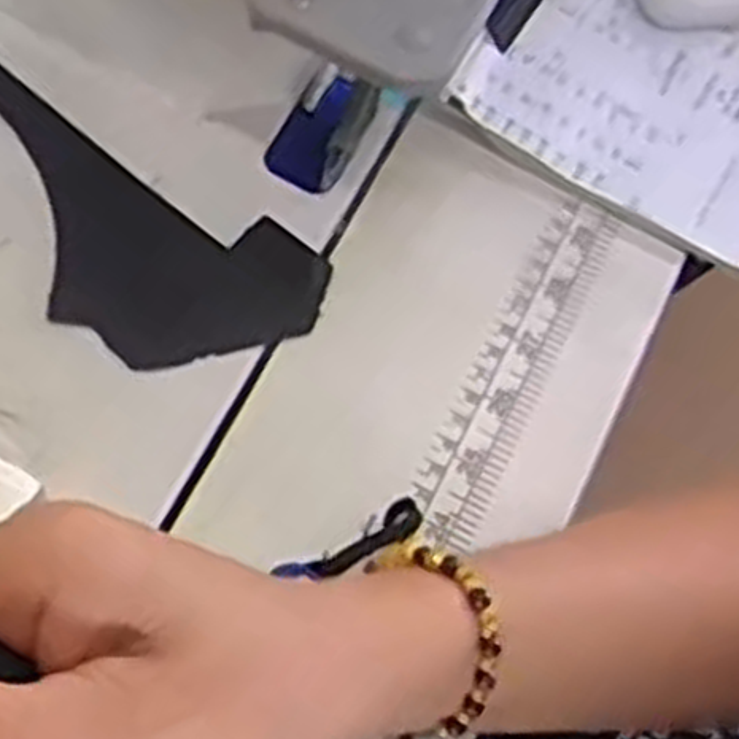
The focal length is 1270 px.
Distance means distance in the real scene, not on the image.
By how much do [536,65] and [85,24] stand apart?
0.596ft

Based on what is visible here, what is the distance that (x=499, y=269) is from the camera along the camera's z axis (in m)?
0.485

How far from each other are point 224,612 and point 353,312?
0.234 m

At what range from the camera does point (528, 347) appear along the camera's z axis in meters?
0.471

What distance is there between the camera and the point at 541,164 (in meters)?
0.497

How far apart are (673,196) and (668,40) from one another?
0.290 ft

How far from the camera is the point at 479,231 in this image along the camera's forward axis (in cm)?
49.5

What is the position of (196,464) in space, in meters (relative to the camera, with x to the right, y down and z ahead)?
(-0.060, 0.033, 0.444)

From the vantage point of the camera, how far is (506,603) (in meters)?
0.349

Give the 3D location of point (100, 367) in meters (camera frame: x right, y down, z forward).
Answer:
(-0.094, -0.001, 0.442)

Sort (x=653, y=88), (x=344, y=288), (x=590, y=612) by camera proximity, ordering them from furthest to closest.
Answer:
(x=653, y=88)
(x=344, y=288)
(x=590, y=612)

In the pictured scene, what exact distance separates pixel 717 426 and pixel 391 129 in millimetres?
1202

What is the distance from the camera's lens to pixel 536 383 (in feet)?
1.522

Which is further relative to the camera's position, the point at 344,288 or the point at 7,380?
the point at 344,288

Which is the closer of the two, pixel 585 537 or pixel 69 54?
pixel 585 537

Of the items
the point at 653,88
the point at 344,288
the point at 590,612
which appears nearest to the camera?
the point at 590,612

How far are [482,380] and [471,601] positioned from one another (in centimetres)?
17.1

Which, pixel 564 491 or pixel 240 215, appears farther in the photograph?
pixel 240 215

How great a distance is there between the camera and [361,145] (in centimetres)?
48.4

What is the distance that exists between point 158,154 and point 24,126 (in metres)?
0.051

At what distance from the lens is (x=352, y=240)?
1.592 ft

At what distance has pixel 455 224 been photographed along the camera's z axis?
1.636ft

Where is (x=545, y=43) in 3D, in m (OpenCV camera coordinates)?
(0.073, -0.134, 0.518)
